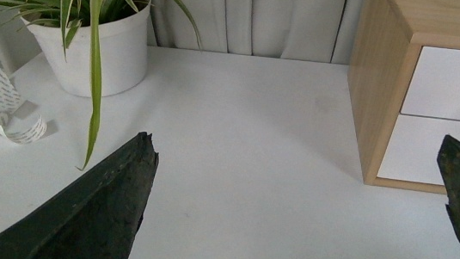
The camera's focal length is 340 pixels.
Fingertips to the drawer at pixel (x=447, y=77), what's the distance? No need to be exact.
28 cm
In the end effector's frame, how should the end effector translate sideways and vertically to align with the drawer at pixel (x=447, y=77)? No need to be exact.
17 cm to the right, then 9 cm down
